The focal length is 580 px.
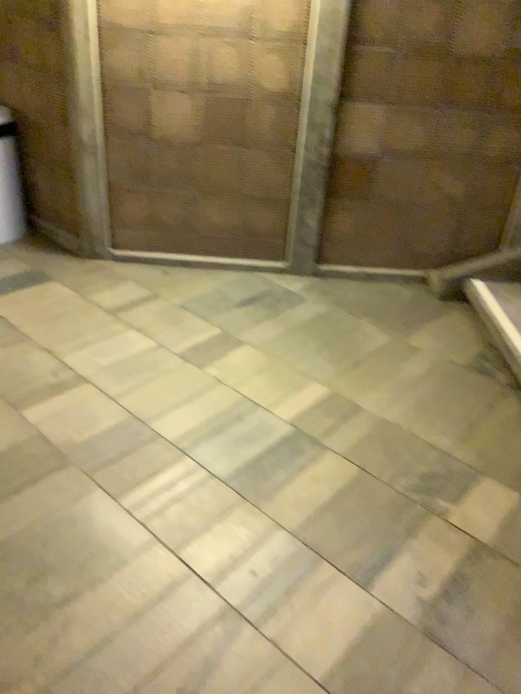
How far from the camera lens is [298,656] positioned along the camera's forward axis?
147cm

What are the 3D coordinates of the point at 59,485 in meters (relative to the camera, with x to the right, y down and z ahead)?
(-0.65, 0.48, 1.89)

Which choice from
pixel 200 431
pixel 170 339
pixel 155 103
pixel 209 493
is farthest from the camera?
pixel 155 103

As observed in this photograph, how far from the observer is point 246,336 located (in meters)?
2.79

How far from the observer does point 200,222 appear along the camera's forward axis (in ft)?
10.8

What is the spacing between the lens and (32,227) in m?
3.65

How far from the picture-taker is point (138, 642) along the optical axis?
1.46 metres

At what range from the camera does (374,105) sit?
2938 millimetres

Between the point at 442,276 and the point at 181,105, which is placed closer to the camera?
the point at 181,105

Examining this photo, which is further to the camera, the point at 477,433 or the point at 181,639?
the point at 477,433

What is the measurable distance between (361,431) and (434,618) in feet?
2.55

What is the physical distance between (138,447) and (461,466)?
3.84 ft

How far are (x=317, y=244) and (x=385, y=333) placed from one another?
2.41 feet

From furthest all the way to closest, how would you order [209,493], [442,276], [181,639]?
[442,276] → [209,493] → [181,639]

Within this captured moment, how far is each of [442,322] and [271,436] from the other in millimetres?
1339

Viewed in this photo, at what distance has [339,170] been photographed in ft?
10.2

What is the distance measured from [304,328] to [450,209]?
1.10m

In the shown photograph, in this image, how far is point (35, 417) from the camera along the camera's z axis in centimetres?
216

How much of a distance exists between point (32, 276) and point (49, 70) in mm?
1099

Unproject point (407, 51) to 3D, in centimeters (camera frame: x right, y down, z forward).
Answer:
(71, -139, 280)

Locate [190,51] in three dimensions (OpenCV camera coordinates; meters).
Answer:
(-0.34, -1.40, 2.83)

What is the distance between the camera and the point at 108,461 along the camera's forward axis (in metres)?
2.00

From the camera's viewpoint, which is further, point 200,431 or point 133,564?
point 200,431
